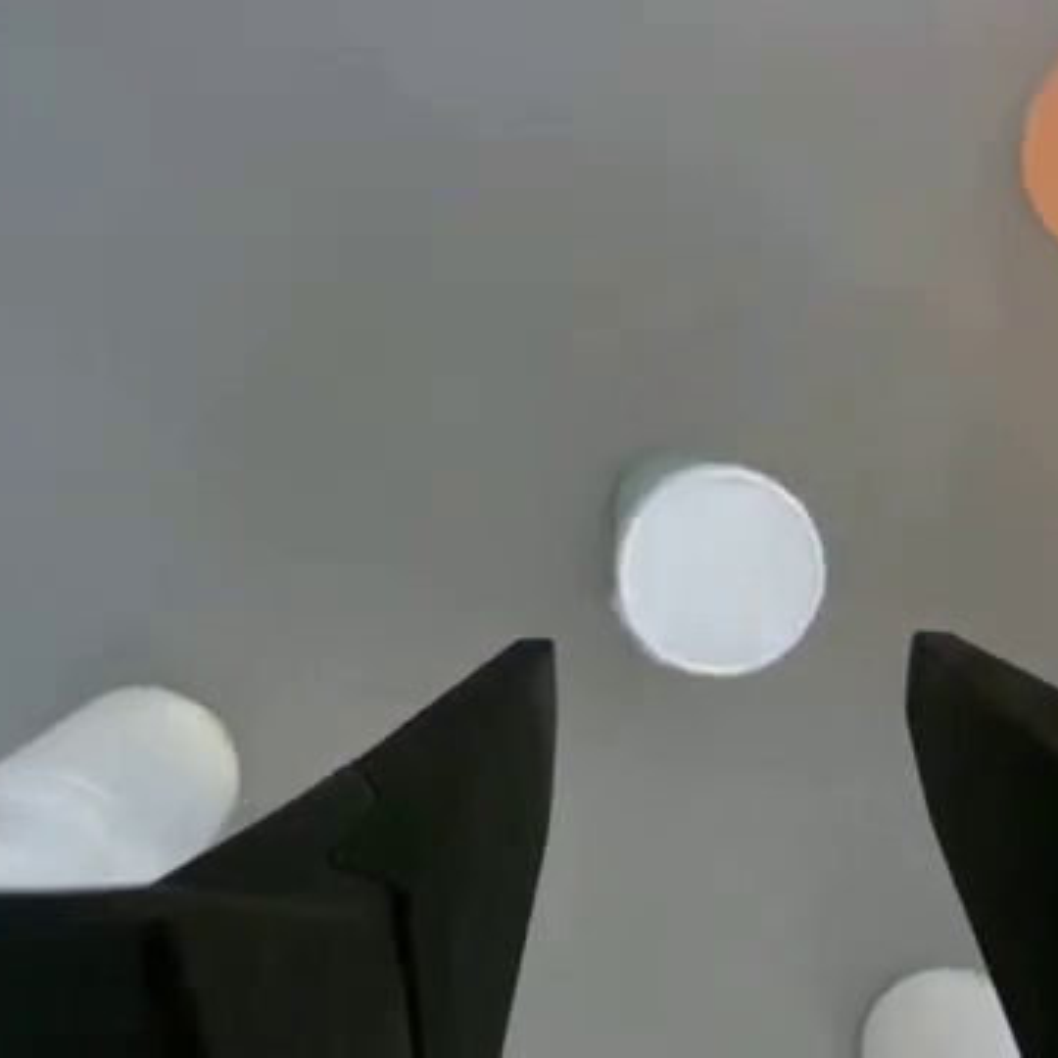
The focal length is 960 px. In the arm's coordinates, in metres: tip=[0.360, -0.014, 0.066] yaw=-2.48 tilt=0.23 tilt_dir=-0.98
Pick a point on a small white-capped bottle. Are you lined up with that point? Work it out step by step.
Small white-capped bottle: pixel (724, 568)
Going straight down, the gripper lands at: (750, 656)
Error right in the picture ≈ -0.004 m
Error up in the picture ≈ 0.012 m
Picture right, in the arm's axes = (cos(yaw), sin(yaw)) = (cos(-2.48), sin(-2.48)) = (-0.789, -0.614)
Picture up, in the arm's axes = (-sin(yaw), cos(yaw)) = (0.614, -0.789)
Move = error right × picture right + error up × picture up = -0.004 × (-0.789, -0.614) + 0.012 × (0.614, -0.789) = (0.011, -0.007) m
Target = tip + move = (0.360, -0.014) + (0.011, -0.007) = (0.371, -0.021) m
Length of the move = √(0.011² + (-0.007)²) = 0.013 m
Lined up (within 0.02 m)? 0.013 < 0.02, so yes
